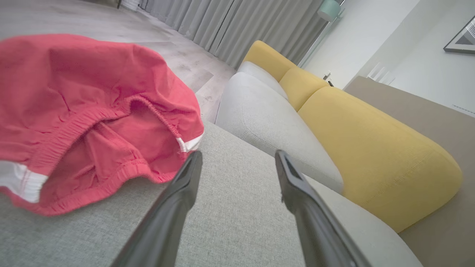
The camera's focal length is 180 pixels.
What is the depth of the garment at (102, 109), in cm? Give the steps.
Actual span ≈ 14.7 cm
Edges: (102, 41), (102, 199)
Span in pixels = 199 - 41 = 158 px
Depth = focal length * actual span / span in pixels = 180 * 14.7 / 158 = 16.7 cm
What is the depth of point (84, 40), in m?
0.155
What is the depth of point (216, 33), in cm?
327.2
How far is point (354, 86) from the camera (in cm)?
167.1
